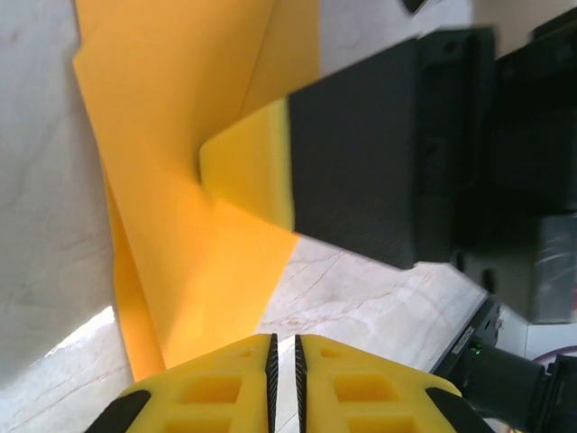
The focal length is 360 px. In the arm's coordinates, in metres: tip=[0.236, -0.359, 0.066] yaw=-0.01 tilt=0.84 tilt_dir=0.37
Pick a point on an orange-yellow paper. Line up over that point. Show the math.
Orange-yellow paper: at (169, 71)
Where the gripper would land: (191, 303)
Error right in the picture: about -0.005 m
Error up in the picture: about 0.076 m
Picture right, in the arm's axes = (cos(yaw), sin(yaw)) = (cos(-0.01), sin(-0.01)) = (1.000, -0.010)
Picture up, in the arm's axes = (-sin(yaw), cos(yaw)) = (0.010, 1.000)
Move = error right * picture right + error up * picture up = -0.005 * (1.000, -0.010) + 0.076 * (0.010, 1.000) = (-0.004, 0.076) m
Goal = tip + move = (0.236, -0.359) + (-0.004, 0.076) = (0.232, -0.283) m
Distance to move = sqrt((-0.004)^2 + 0.076^2) = 0.076 m
Lined up before the move (within 0.02 m)? 0.076 >= 0.02, so no
